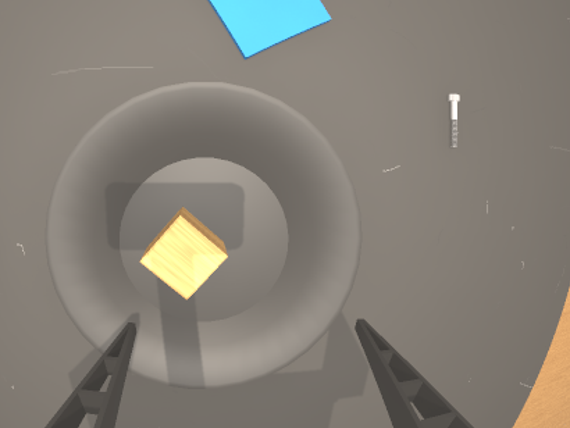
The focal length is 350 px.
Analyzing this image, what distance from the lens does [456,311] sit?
21.6 cm

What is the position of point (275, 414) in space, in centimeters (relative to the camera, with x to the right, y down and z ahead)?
(-0.1, 12.5, 19.6)

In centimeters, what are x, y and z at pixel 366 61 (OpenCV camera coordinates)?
(4.5, -8.0, 17.2)

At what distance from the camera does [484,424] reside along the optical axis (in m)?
0.259

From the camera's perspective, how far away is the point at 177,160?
15.3cm

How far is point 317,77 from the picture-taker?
0.167 metres

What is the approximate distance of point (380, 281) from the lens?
19.5 centimetres

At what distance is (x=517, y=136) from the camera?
207 millimetres

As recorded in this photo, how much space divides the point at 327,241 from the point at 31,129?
0.513 feet

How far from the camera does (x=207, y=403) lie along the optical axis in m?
0.183

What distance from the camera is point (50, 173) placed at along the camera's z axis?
0.142 meters
